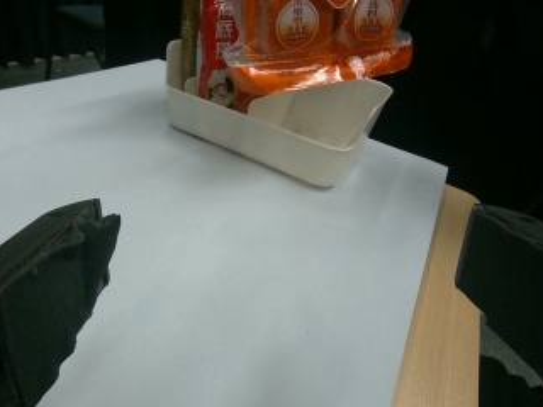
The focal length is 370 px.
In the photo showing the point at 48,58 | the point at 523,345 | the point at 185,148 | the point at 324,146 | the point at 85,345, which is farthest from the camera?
the point at 48,58

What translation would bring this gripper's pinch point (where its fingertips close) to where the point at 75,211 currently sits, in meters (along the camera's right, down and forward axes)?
(-0.043, -0.006, -0.040)

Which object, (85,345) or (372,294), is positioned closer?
(85,345)

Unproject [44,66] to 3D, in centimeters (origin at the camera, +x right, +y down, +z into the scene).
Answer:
(-139.0, -83.9, 216.0)

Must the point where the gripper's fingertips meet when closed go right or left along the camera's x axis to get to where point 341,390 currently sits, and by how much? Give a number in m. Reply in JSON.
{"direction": "right", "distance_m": 0.038}

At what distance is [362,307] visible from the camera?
269mm

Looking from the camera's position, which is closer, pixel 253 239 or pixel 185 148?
pixel 253 239

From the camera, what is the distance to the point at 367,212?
376 millimetres

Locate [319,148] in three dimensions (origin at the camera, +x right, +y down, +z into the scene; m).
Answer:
(0.046, -0.053, 0.357)

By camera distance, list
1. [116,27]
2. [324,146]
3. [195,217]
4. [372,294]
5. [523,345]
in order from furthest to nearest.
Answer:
[116,27] > [324,146] > [195,217] > [372,294] > [523,345]

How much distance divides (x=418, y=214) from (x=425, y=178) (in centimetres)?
9.4

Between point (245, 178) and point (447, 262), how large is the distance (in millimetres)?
213

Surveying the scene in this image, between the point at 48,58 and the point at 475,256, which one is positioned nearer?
the point at 475,256

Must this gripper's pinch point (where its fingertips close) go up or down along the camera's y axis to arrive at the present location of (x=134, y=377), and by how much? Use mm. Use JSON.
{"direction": "down", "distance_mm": 84}

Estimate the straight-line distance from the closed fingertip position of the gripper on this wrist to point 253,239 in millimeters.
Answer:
190

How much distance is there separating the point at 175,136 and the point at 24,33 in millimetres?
2348

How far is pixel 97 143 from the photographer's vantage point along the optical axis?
0.37 metres

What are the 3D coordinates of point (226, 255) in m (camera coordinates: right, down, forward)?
(-0.035, 0.039, 0.280)

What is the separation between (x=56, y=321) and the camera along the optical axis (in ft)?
0.21

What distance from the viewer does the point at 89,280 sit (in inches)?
2.95

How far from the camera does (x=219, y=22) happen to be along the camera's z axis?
36.1 cm

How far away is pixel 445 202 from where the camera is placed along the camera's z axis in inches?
18.31

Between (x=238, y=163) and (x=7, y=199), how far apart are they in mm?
215

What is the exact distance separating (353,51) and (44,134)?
318 millimetres

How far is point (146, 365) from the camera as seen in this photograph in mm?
196

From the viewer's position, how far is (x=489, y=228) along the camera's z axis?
8.3 cm

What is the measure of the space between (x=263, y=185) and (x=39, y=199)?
0.656 feet
